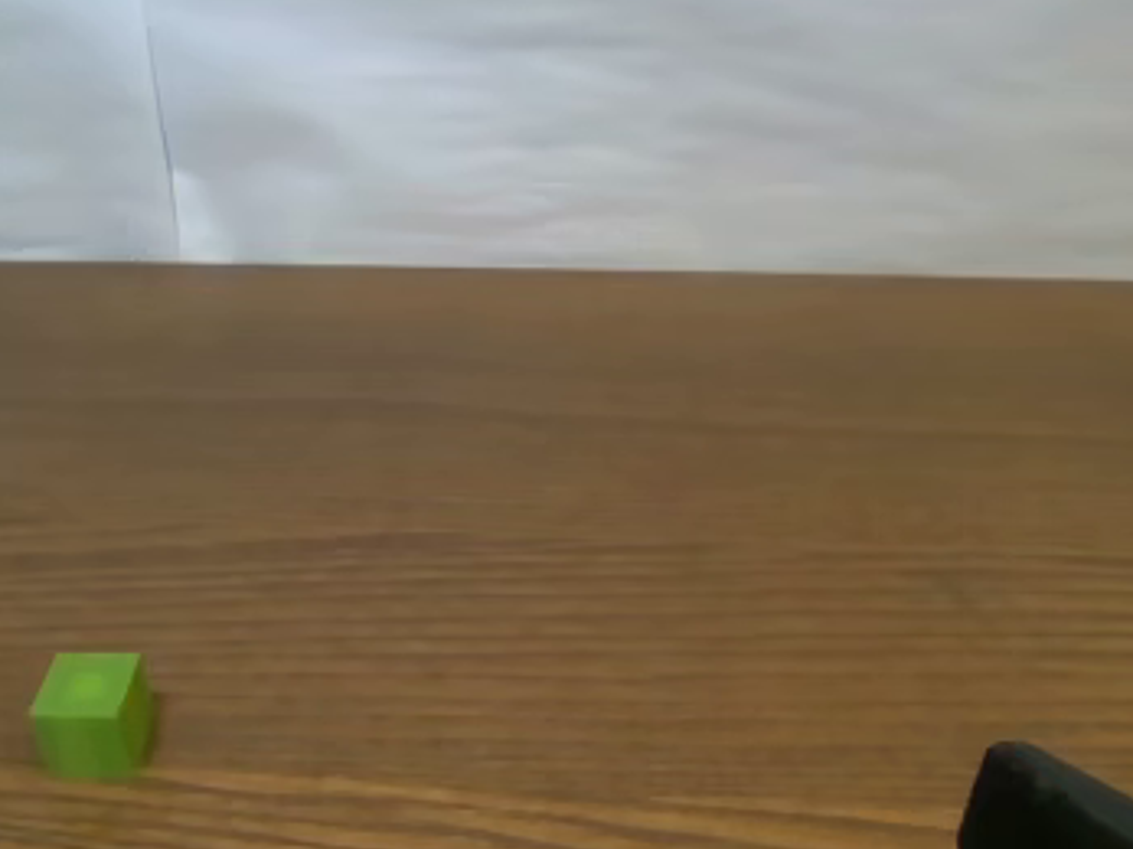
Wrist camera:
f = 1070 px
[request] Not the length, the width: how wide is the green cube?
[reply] approximately 3.4 centimeters
